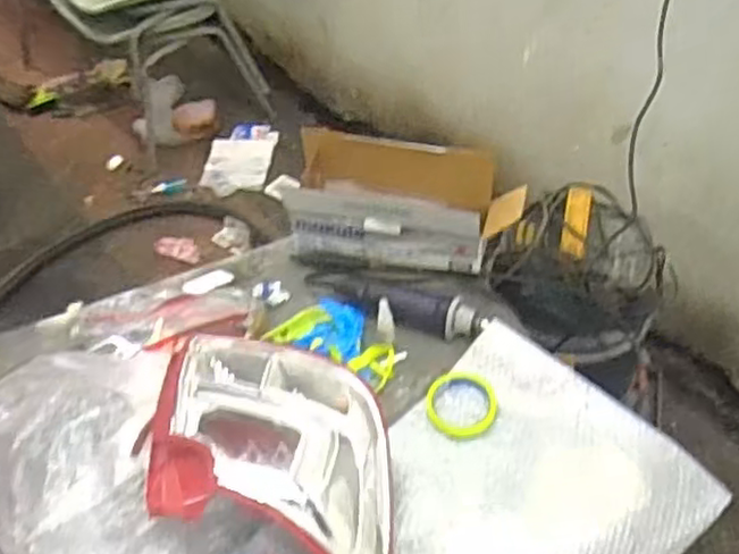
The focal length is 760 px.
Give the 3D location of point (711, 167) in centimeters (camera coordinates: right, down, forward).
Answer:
(73.5, -23.6, 161.3)

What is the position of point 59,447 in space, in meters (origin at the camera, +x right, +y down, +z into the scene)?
(-0.417, 0.230, 1.047)

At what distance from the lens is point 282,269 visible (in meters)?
1.281

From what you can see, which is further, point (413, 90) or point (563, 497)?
point (413, 90)

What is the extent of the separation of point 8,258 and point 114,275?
1.191 feet

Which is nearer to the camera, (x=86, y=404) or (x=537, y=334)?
(x=86, y=404)

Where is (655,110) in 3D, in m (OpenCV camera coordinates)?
(0.621, -0.361, 1.634)

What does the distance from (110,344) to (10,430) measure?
0.194 m

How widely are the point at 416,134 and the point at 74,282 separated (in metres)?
1.142

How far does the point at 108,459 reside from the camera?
1.037 m

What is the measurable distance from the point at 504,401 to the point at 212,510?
0.419 metres

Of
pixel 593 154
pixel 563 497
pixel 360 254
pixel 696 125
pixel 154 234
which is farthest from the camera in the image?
pixel 154 234

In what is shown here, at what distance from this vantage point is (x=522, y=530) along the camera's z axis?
0.957m

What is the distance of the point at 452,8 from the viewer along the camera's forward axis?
2163 mm

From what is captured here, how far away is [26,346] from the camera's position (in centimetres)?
123.1

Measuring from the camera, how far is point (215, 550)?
0.945m

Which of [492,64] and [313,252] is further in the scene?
[492,64]

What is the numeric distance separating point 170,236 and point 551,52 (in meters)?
1.201

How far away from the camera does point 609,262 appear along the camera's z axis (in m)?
1.307

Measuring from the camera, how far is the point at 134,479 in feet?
3.291

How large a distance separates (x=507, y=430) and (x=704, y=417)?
1.006 metres

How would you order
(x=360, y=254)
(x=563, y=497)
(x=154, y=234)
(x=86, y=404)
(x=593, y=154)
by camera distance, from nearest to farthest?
(x=563, y=497), (x=86, y=404), (x=360, y=254), (x=593, y=154), (x=154, y=234)

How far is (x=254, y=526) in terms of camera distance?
970mm
